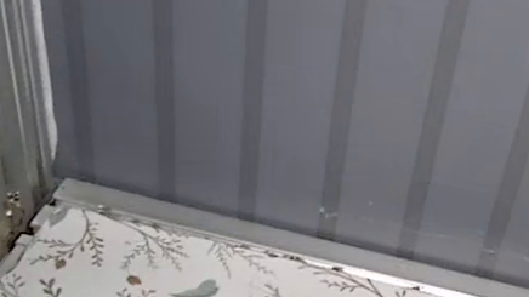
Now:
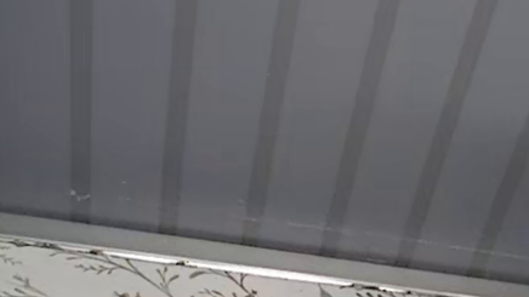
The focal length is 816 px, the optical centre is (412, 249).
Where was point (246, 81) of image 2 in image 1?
[502, 109]
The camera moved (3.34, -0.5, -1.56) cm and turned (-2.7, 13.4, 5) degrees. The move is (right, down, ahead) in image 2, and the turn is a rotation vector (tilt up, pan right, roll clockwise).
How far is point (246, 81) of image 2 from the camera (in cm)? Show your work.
Same point in image 1: (502, 109)
Lens distortion: small, but non-square pixels can throw off triangulation
Depth by eye ≈ 50.0 cm
